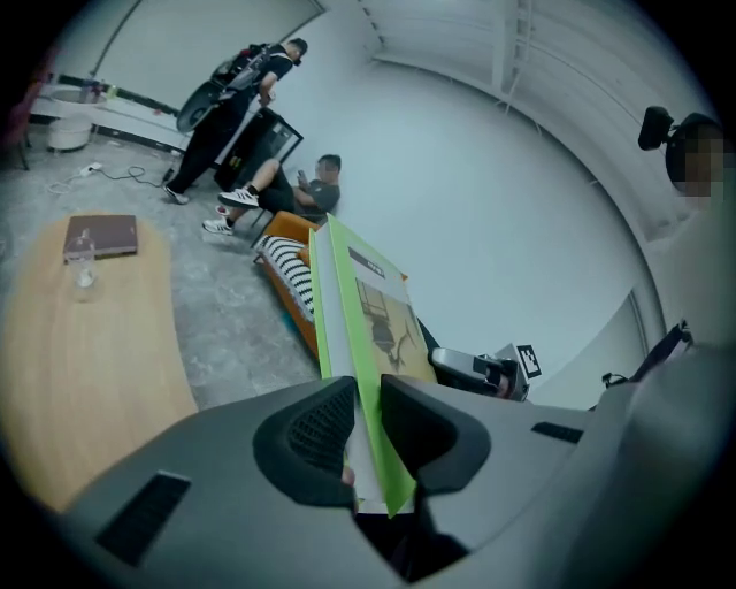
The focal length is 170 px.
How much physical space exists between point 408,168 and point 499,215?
3.017ft

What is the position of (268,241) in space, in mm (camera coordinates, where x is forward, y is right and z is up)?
(1154, -717, 373)

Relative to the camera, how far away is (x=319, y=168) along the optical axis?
144.8 cm

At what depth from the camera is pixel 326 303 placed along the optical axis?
12.7 centimetres

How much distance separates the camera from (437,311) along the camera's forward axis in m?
1.365

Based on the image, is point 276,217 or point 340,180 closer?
point 276,217

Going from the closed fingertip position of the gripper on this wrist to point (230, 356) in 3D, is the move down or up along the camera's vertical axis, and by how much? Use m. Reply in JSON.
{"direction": "down", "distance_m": 0.293}

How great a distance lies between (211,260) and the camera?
1006mm

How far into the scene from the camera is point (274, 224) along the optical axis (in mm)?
1144

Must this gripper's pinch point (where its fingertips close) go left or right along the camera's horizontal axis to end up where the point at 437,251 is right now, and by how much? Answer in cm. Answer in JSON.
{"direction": "right", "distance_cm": 58.0}

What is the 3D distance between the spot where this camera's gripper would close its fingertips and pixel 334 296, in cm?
6.1

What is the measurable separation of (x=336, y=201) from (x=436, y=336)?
155.2 cm

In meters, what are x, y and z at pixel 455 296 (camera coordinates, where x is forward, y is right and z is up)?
(1.302, 0.717, -0.036)

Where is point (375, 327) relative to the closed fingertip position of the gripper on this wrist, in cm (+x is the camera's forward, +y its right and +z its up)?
(2.0, -0.1, 2.6)

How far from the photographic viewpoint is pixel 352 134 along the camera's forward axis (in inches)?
65.24

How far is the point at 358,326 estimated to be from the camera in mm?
119

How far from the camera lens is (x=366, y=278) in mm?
146

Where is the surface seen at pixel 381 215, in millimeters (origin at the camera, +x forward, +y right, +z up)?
(1552, 140, 714)

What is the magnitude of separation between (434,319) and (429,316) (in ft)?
0.139

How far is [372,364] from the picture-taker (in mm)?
114

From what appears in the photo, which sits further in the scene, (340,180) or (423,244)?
(340,180)

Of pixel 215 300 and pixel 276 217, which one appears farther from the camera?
pixel 276 217

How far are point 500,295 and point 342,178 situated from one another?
1.911 m

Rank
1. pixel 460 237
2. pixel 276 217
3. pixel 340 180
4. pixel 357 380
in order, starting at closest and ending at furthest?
1. pixel 357 380
2. pixel 276 217
3. pixel 460 237
4. pixel 340 180

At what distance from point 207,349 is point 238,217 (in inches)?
45.13

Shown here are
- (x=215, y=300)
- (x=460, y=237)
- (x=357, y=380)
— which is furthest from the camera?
(x=460, y=237)

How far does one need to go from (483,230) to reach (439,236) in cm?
36.1
